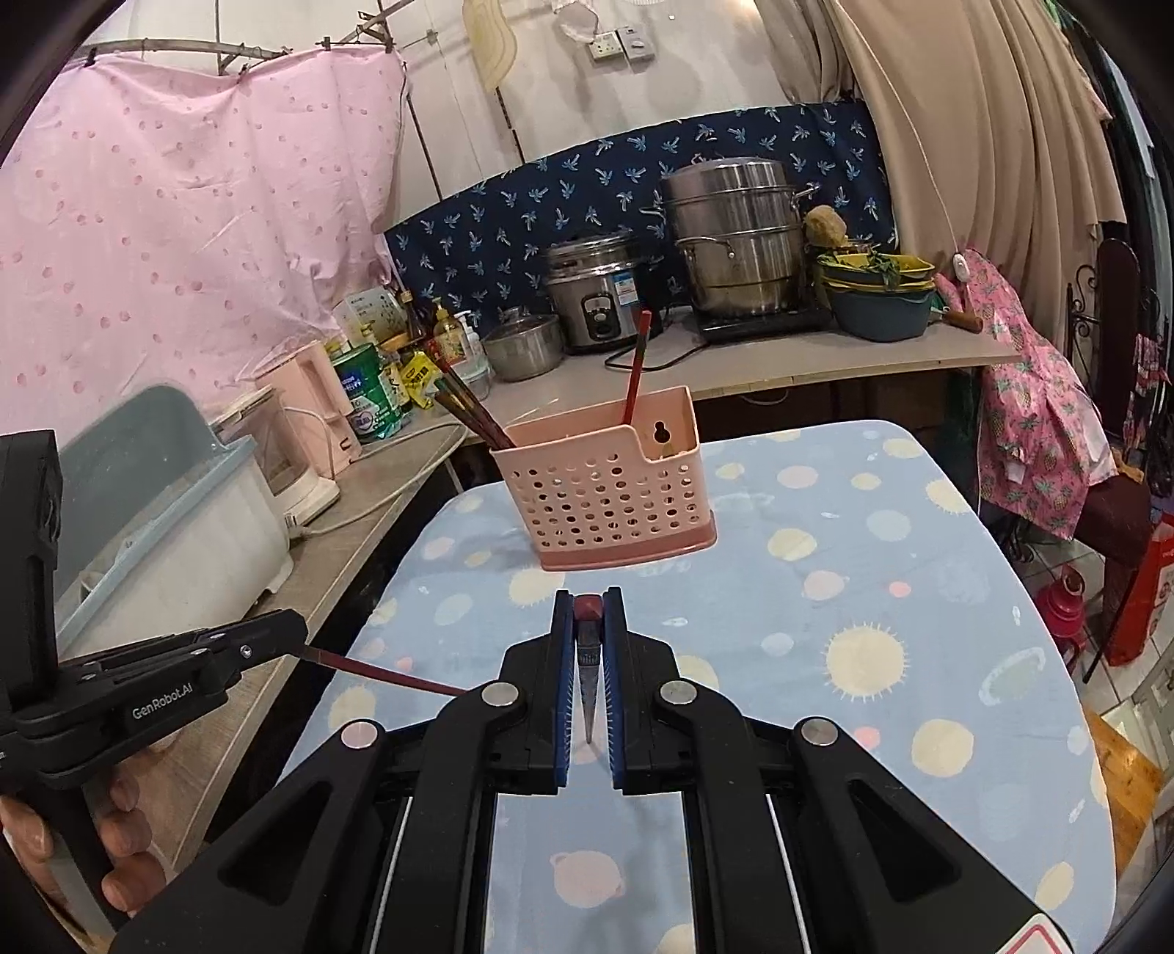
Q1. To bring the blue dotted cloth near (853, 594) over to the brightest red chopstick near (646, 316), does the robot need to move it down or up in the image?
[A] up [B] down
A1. A

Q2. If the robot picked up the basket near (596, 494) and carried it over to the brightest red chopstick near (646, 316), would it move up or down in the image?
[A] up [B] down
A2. A

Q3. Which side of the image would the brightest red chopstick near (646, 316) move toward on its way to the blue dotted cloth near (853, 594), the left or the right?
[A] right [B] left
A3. A

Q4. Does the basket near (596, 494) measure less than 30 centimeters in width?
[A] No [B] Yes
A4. B

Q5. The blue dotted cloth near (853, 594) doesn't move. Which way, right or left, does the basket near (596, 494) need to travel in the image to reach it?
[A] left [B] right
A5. B

